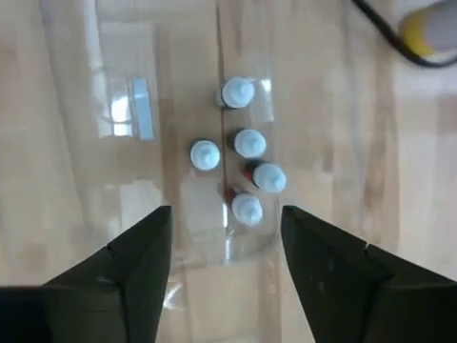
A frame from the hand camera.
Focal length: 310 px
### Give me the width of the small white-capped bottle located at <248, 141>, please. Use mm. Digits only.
20

